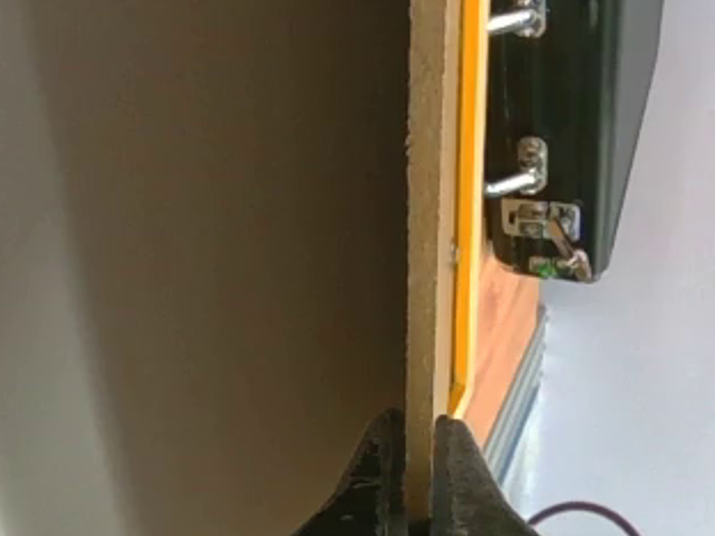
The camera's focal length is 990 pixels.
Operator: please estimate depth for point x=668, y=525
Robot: 36.3 in
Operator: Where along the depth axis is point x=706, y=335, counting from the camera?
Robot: 32.1 in
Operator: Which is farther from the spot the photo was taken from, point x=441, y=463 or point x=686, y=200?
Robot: point x=686, y=200
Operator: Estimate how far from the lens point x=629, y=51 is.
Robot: 18.4 in
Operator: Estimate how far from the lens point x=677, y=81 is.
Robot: 28.7 in
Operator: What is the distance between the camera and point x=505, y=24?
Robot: 16.0 in
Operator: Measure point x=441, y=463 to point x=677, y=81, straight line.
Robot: 26.5 in
